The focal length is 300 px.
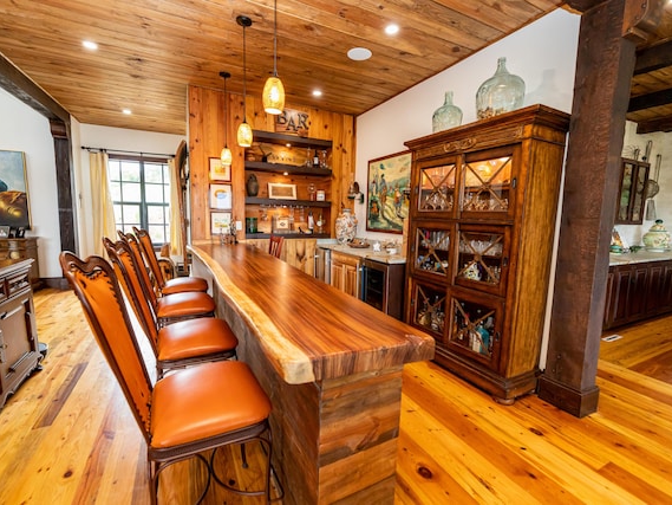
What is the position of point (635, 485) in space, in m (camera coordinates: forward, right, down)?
(1.48, 1.46, 1.14)

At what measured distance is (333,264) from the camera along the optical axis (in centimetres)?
407

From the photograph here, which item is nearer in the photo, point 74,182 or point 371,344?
point 371,344

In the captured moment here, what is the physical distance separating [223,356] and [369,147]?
12.3ft

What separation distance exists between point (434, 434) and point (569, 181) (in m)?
1.87

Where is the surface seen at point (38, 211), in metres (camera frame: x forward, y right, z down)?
(4.95, -4.88, -0.68)

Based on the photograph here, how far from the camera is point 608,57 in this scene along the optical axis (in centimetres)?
185

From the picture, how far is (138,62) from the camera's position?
10.5 feet

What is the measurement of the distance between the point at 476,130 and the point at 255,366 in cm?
223

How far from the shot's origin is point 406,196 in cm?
377

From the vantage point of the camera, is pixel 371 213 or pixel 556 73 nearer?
pixel 556 73

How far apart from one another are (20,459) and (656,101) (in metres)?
6.52

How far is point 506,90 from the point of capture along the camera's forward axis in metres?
2.22

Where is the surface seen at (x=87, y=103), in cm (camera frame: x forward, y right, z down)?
(459, -377, -226)

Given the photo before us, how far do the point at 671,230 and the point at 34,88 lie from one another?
961 cm

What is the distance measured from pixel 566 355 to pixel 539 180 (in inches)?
47.6

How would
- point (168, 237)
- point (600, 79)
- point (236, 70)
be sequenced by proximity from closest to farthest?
point (600, 79) < point (236, 70) < point (168, 237)

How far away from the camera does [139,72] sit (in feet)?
11.3

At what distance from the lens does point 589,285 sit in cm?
194

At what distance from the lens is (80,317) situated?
3.77m

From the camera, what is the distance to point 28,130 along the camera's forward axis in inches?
189

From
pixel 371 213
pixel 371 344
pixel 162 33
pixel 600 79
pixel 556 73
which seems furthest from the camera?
pixel 371 213

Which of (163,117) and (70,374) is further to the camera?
(163,117)
